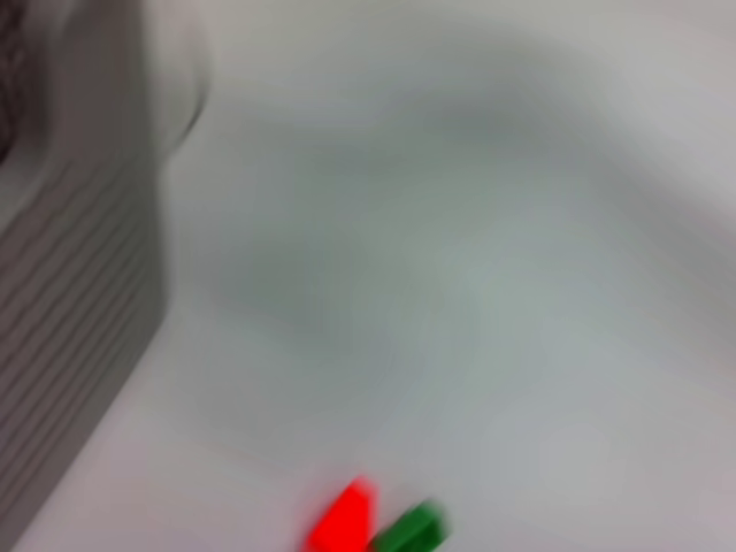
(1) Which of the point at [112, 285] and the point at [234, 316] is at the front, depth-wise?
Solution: The point at [112, 285] is nearer.
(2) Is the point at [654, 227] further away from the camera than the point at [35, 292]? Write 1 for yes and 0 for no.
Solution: 1
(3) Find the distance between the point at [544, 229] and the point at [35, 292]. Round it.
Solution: Somewhere around 27 cm.
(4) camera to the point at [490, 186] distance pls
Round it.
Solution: Roughly 39 cm from the viewpoint.
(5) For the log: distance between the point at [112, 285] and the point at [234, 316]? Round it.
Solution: 9 cm or so.
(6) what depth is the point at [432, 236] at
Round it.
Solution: I'd say 36 cm.
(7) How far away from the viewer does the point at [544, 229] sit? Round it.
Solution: The camera is 38 cm from the point at [544, 229].
